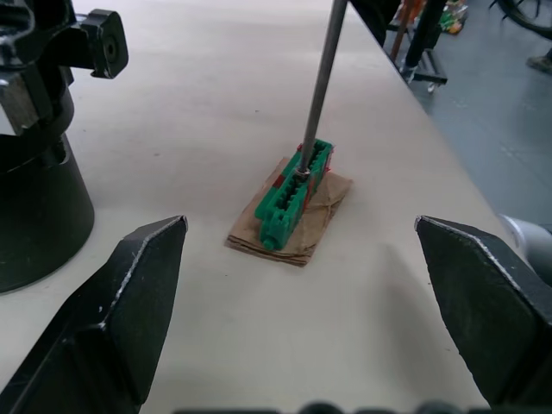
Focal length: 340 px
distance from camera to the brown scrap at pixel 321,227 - 12.2cm
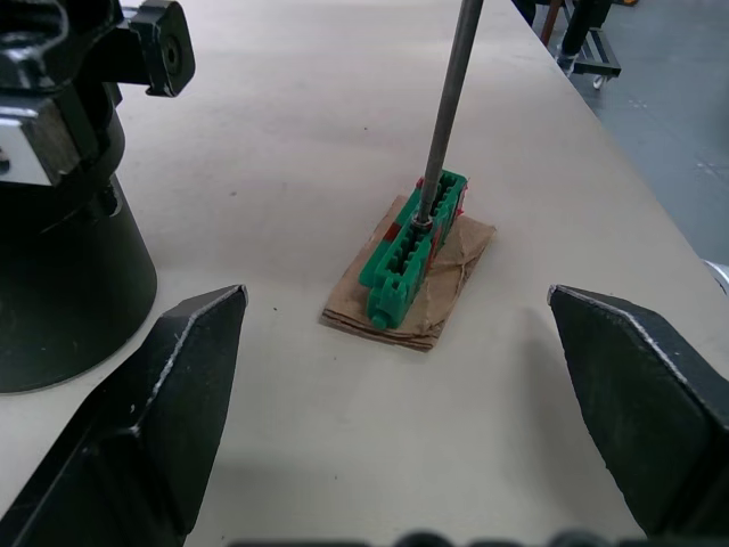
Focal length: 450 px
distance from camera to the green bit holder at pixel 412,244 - 10.3cm
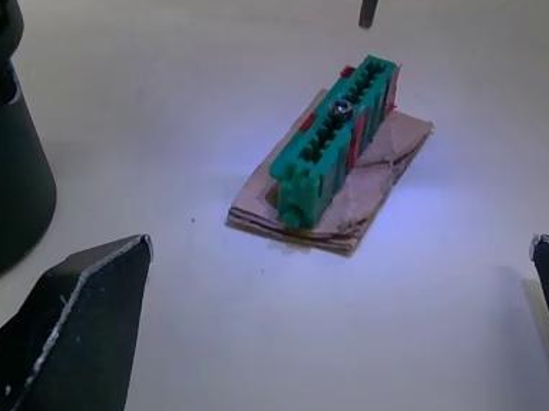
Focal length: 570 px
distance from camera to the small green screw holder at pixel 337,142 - 11.1cm
